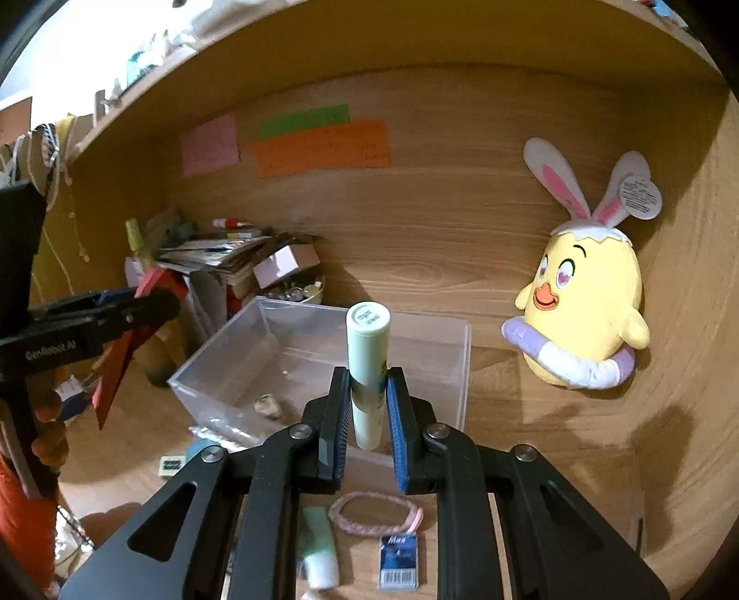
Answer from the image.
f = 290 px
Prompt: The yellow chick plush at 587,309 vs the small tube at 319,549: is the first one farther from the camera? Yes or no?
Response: Yes.

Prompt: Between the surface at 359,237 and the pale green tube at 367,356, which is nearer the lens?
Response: The pale green tube at 367,356 is closer.

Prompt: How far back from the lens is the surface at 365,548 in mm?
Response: It's 159 mm away.

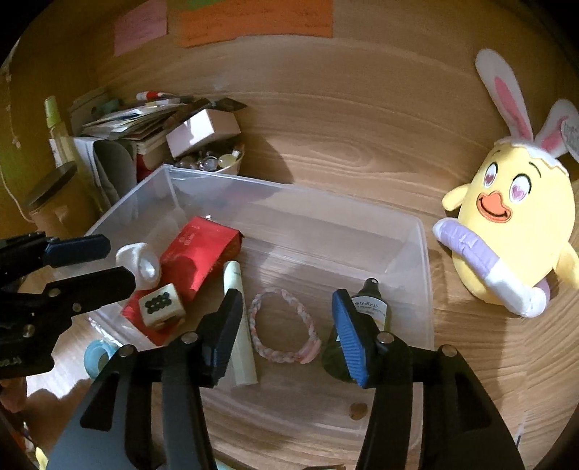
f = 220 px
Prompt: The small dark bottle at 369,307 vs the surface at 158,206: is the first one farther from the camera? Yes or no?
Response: No.

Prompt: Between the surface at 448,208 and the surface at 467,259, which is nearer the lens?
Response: The surface at 467,259 is closer.

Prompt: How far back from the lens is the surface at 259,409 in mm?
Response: It's 125 mm away.

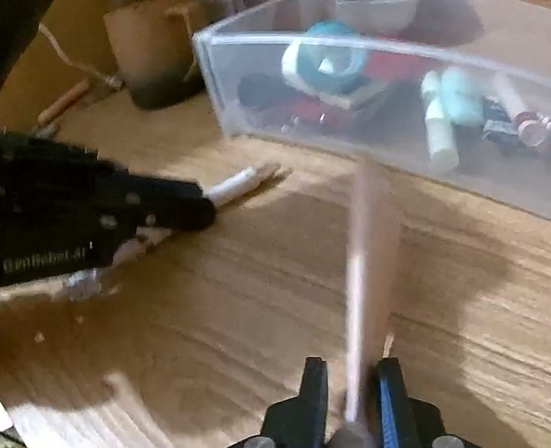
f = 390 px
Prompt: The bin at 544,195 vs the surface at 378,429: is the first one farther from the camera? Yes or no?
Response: Yes.

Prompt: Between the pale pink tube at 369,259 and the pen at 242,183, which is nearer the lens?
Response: The pale pink tube is closer.

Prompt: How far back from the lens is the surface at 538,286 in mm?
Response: It's 135 mm away.

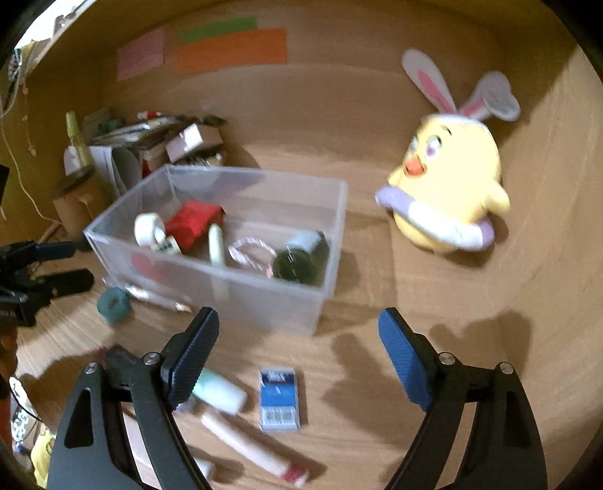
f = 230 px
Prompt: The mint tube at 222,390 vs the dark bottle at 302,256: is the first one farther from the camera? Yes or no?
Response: No.

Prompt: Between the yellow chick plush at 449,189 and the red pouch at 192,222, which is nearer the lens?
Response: The yellow chick plush is closer.

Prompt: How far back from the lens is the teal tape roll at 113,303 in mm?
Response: It's 189 mm away.

